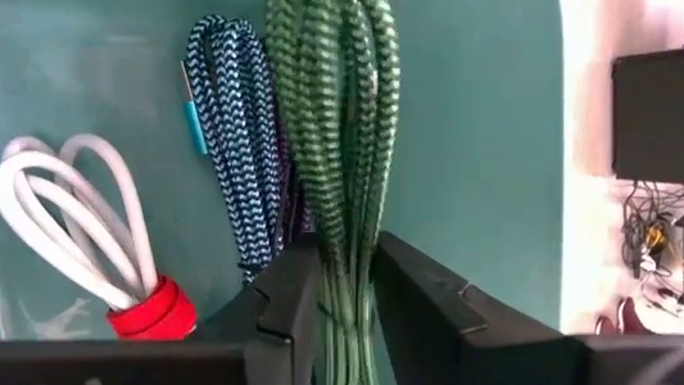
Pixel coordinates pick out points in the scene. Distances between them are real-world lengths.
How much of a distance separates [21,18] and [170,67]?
0.04m

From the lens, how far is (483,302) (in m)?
0.07

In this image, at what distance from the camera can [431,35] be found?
0.11 meters

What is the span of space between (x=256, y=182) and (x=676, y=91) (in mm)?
2295

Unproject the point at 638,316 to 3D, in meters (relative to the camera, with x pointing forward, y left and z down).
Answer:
(2.453, -1.663, 0.696)

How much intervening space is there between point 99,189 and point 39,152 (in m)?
0.02

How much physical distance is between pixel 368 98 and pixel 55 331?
0.342 feet

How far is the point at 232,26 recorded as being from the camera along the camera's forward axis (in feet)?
0.34

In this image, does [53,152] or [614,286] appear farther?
[614,286]

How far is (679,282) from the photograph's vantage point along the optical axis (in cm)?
242.6

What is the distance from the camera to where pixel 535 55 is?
0.10m

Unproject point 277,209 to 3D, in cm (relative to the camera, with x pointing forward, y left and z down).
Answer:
(11.1, 1.7, 0.5)

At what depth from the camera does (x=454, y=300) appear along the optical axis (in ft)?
0.23

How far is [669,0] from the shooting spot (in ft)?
7.23

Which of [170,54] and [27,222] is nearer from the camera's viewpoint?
[27,222]

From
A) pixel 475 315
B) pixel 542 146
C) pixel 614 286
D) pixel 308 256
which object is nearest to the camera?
pixel 475 315

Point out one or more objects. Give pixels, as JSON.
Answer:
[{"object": "green cable", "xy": [333, 96]}, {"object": "blue cable", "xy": [232, 135]}, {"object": "white cable", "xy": [75, 217]}]

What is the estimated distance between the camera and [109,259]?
3.93 inches
